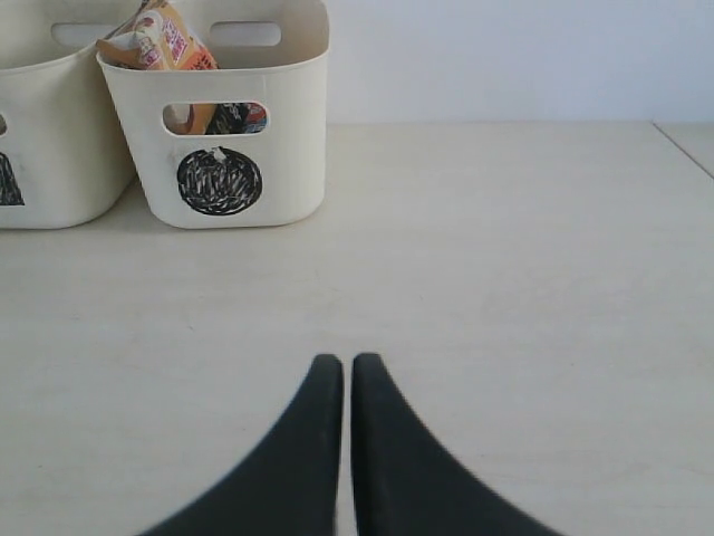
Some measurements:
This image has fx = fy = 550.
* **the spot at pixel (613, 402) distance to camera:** 0.331 m
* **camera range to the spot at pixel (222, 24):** 0.595 m
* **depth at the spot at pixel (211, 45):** 0.604 m
